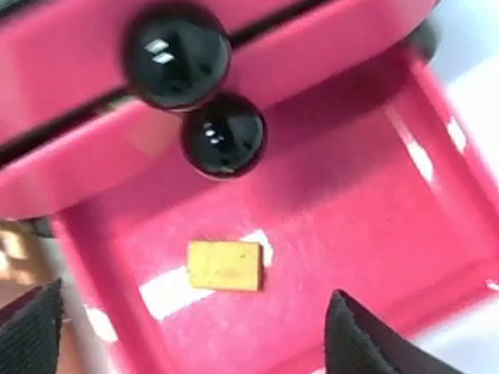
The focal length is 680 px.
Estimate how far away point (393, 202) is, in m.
0.308
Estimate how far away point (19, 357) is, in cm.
12.1
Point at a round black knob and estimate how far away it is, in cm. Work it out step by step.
Location: (225, 131)
Edges: (190, 160), (261, 116)
Size in pixels = √((261 - 190)² + (160 - 116)²) = 84 px
Real size ≈ 2.9 cm
Distance = focal length × real size / size in pixels = 680 × 2.9 / 84 = 23.5 cm
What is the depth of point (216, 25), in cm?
18.2
